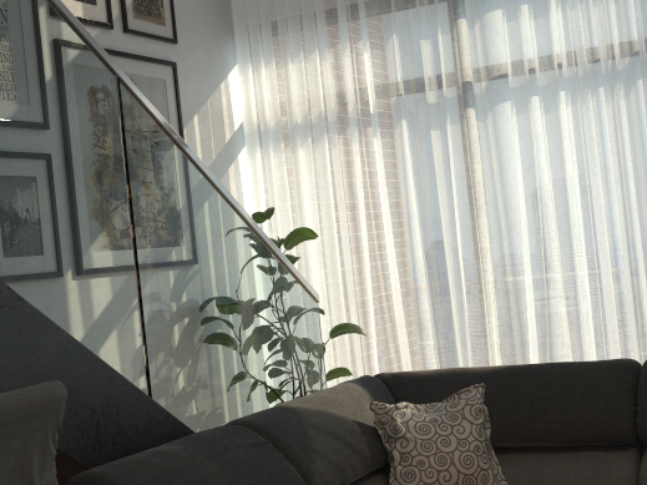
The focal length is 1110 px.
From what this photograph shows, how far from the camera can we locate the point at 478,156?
536 centimetres

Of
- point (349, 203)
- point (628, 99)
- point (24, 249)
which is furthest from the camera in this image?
point (349, 203)

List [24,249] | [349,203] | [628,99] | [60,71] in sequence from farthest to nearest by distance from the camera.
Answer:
1. [349,203]
2. [628,99]
3. [60,71]
4. [24,249]

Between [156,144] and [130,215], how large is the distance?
0.85 ft

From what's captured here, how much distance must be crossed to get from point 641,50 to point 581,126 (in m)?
0.43

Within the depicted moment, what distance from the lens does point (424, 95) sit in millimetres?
5467

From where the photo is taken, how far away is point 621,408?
11.0ft

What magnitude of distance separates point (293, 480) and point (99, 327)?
0.65 metres

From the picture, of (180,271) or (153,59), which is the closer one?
(180,271)

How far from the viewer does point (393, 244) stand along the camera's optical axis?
17.9 feet

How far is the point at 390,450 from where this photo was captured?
339 centimetres

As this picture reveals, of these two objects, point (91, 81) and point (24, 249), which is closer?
point (24, 249)

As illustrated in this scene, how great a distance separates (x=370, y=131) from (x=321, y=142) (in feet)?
0.85

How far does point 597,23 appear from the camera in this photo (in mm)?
4941

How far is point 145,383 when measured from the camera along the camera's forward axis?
122 inches

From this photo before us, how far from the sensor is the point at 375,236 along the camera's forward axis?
5572 millimetres

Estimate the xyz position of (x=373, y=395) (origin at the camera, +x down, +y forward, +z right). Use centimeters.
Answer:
(51, 367, 17)

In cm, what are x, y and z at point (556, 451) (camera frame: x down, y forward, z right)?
(66, 346, 74)

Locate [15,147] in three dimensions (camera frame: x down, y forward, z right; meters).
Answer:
(-0.23, 2.73, -0.75)

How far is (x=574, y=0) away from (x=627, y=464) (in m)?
2.47

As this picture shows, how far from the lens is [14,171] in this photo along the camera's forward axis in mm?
2720

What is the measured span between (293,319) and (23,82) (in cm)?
143

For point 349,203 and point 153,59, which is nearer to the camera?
point 153,59
